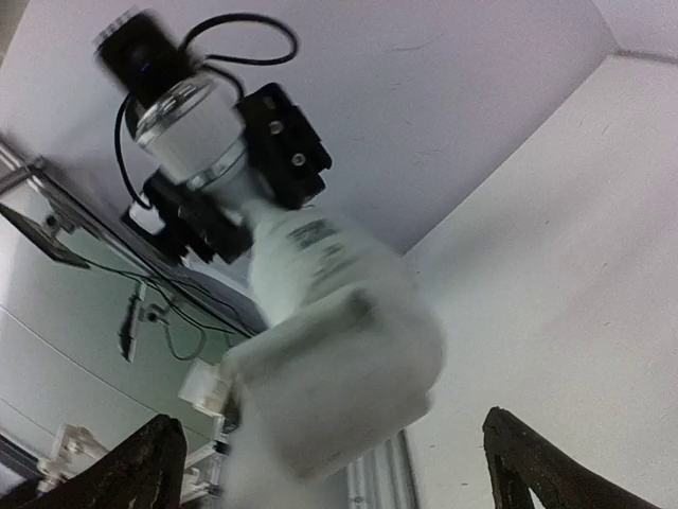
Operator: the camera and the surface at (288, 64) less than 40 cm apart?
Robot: No.
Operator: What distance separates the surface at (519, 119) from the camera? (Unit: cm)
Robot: It's about 60.4 cm away.
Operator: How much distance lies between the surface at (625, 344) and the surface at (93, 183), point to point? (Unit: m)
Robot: It's about 0.922 m.
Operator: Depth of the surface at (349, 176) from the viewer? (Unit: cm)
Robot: 67.3 cm or so.
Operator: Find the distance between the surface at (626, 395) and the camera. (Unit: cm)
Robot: It's roughly 24.7 cm from the lens.
